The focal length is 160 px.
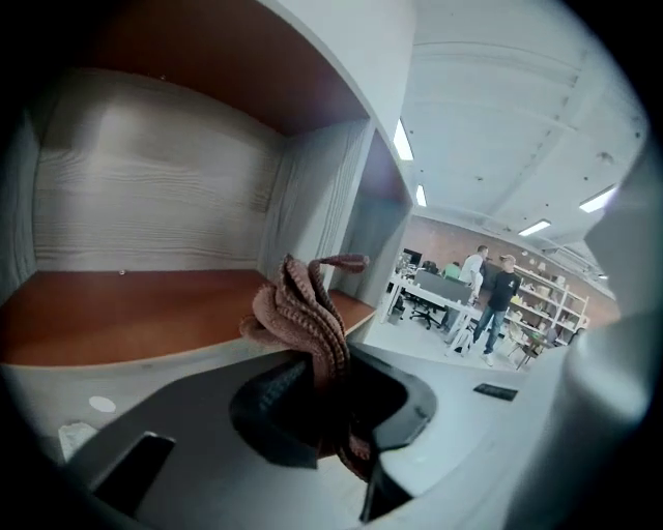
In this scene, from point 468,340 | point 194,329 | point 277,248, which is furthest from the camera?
point 468,340

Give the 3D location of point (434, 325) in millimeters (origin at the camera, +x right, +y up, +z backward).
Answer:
(2127, -1266, -2785)

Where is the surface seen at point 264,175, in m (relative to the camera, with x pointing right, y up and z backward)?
(-0.094, 0.125, -0.191)

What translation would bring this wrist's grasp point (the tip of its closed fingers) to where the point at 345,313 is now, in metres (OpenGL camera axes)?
(0.020, -0.048, -0.207)

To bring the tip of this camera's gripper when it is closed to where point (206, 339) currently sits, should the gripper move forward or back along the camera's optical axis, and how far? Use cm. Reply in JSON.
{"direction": "back", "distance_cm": 2.7}

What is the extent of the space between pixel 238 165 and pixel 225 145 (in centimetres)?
3.0

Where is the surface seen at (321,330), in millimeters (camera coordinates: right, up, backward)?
(-6, -38, -87)

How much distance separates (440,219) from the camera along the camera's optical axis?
3.95 meters

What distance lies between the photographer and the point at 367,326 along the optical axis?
0.40 metres

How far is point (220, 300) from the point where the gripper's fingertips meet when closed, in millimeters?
118

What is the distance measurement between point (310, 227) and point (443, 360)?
8.773 ft

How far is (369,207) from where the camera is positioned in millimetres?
391

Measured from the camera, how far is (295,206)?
0.17 meters

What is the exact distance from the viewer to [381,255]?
1.233ft

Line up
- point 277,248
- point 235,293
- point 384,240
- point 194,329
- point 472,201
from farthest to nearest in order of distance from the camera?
point 472,201 → point 384,240 → point 277,248 → point 235,293 → point 194,329

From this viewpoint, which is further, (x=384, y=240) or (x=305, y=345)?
(x=384, y=240)

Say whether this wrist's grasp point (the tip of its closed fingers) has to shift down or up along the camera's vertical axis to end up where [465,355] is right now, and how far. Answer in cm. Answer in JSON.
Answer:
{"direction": "down", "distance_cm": 143.5}

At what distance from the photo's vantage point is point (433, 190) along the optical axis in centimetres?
321.9

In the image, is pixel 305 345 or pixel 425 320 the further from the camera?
pixel 425 320

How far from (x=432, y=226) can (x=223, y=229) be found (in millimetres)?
5081

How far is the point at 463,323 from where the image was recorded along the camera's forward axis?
1780 mm

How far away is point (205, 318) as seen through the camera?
100mm

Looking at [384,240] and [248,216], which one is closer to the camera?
[248,216]

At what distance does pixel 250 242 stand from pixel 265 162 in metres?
0.12

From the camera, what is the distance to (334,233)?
0.14 metres

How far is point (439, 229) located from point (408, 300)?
228.8 centimetres

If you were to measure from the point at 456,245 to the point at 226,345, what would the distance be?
5187 millimetres
